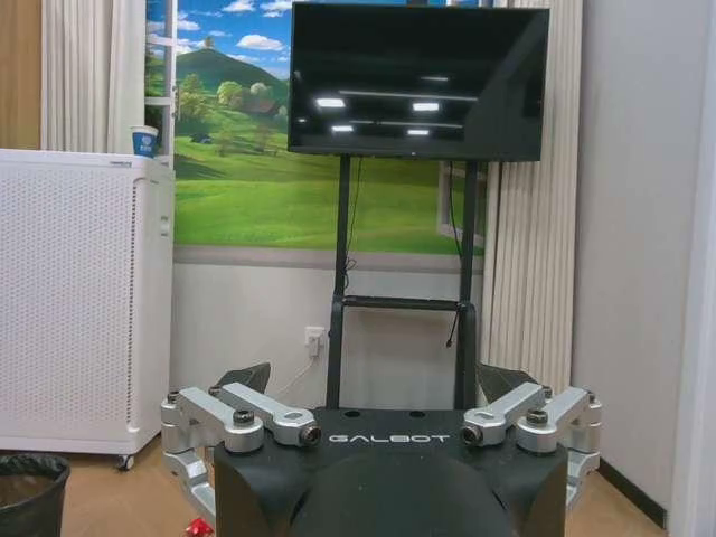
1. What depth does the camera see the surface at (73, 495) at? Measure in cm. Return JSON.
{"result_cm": 132.2}
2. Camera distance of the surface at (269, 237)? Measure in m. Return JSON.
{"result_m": 1.921}
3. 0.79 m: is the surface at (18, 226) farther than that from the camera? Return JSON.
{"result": true}
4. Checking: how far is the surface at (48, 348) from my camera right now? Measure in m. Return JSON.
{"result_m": 1.447}
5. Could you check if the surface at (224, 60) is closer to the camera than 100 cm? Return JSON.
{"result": false}
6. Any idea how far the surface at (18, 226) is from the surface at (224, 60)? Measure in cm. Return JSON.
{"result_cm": 104.1}
